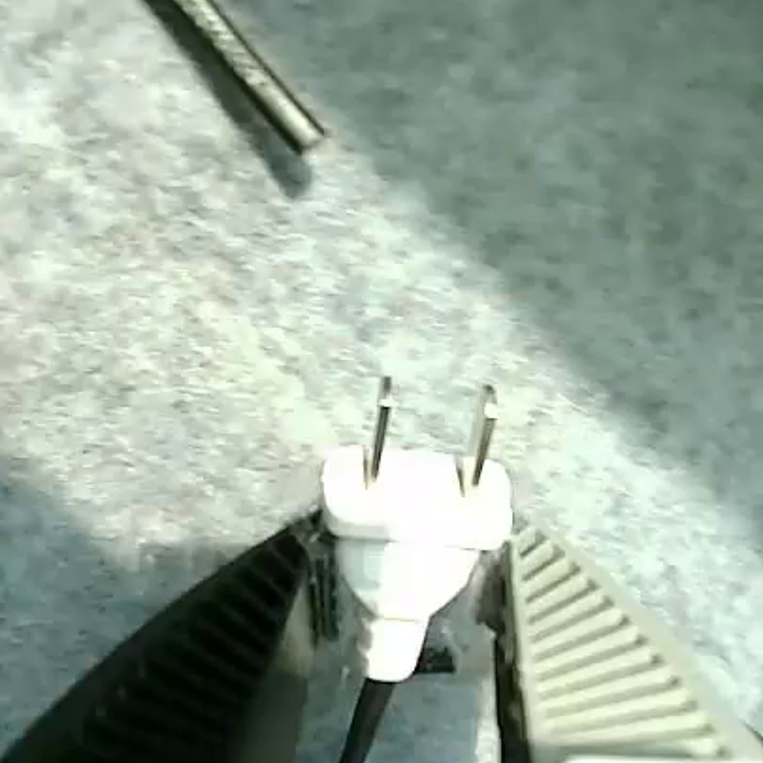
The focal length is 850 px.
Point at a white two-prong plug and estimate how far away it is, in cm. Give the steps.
Location: (415, 517)
Edges: (336, 539), (510, 509)
Size in pixels = √((510 - 336)² + (539 - 509)²) = 177 px
True size ≈ 2.4 cm
Depth = focal length · true size / size in pixels = 850 · 2.4 / 177 = 11.5 cm
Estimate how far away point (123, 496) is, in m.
0.150
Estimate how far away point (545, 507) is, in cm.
15.8
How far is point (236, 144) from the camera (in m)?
0.132
